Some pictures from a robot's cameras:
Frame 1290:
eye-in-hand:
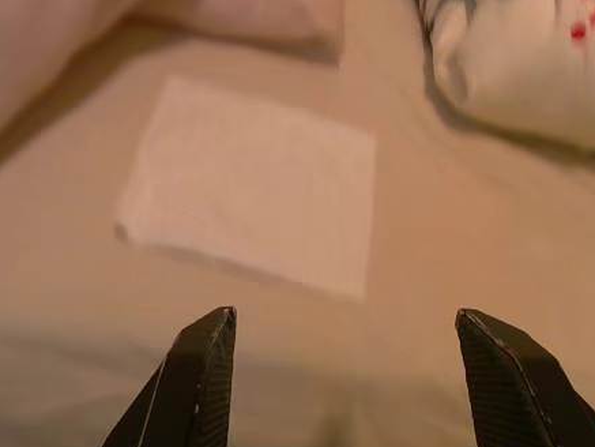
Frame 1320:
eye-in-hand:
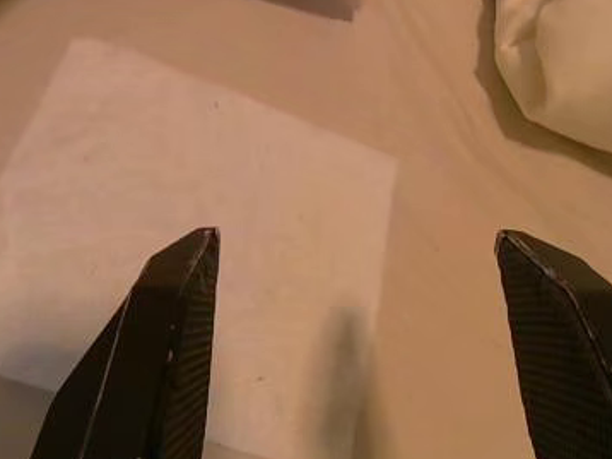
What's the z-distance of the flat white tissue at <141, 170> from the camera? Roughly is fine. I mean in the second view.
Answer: approx. 7in
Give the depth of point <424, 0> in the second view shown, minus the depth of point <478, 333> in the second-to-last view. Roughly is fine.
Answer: 6in
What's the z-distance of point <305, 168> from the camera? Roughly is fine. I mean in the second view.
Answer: approx. 8in
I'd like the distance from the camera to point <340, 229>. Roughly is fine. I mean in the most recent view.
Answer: approx. 8in
